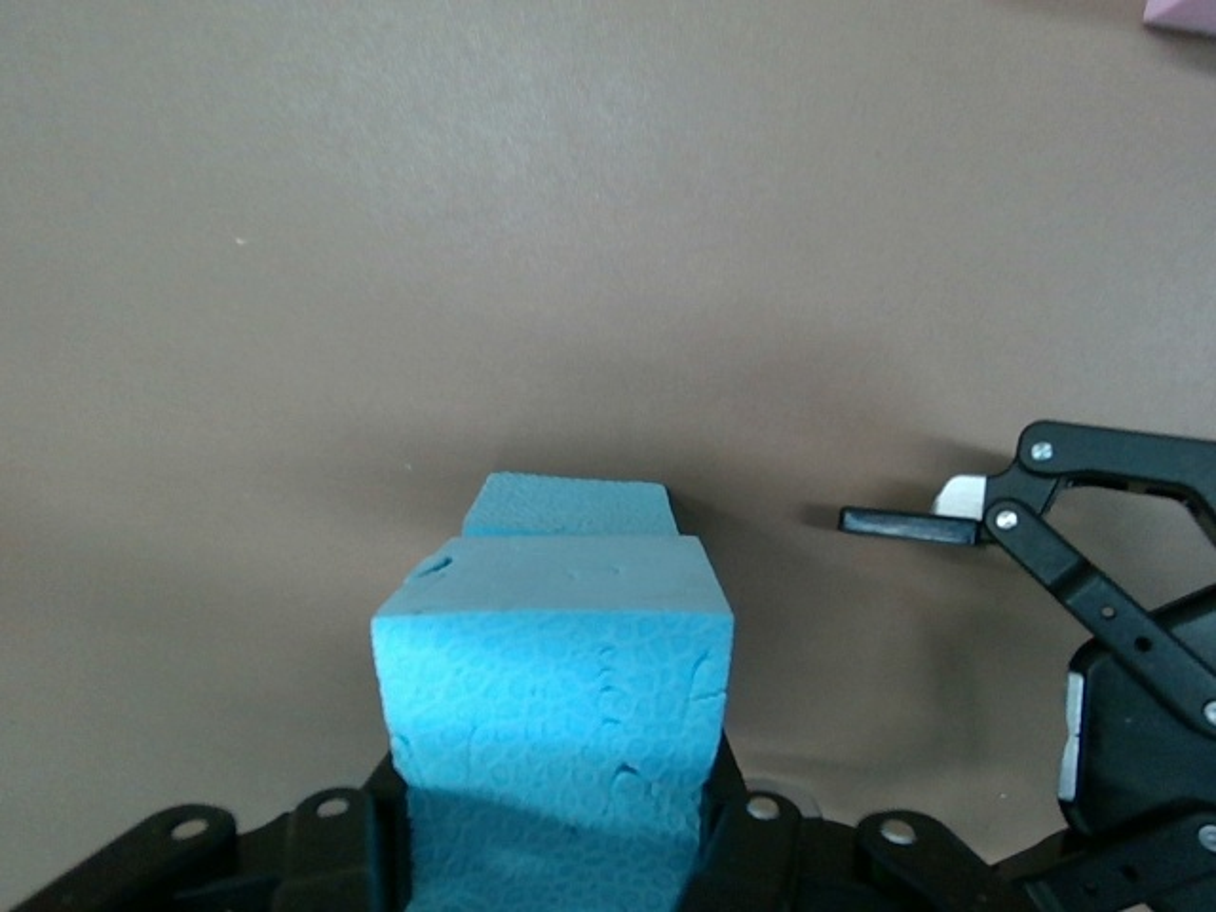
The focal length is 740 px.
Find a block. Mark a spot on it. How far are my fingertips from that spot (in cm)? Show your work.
Where the fingertips would meet: at (567, 742), depth: about 16.4 cm
Block: at (517, 504), depth: about 19.9 cm
Ahead = object depth - fingertip depth = 19.9 - 16.4 = 3.5 cm
Right of the fingertips: about -1.6 cm
Down from the fingertips: about -5.1 cm
Distance = sqrt(ahead^2 + right^2 + down^2) = sqrt(3.5^2 + (-1.6)^2 + (-5.1)^2) = 6.4 cm
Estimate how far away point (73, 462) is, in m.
0.243
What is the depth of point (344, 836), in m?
0.106
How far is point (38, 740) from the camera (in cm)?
26.6
